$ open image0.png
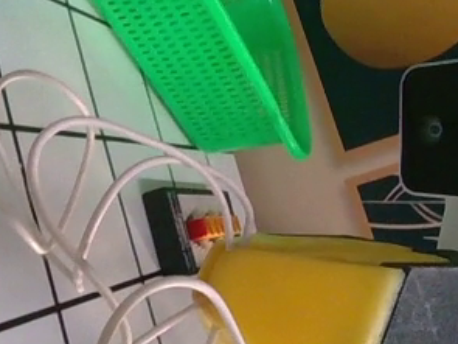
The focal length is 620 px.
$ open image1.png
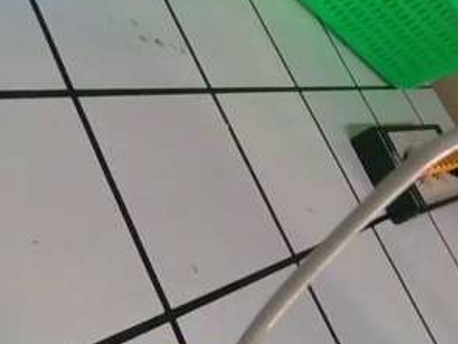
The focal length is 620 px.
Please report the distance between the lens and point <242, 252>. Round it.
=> 29 cm
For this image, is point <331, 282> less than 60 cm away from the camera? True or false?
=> true
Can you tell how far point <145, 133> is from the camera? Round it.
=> 28 cm
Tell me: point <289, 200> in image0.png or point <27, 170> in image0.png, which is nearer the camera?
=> point <27, 170> in image0.png
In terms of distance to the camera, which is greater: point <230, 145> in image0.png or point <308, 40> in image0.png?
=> point <308, 40> in image0.png
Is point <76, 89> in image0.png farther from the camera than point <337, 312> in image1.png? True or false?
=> true
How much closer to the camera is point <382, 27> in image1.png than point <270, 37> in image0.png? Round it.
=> 21 cm
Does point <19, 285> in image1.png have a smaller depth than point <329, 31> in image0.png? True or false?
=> true
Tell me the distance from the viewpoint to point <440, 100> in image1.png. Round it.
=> 70 cm
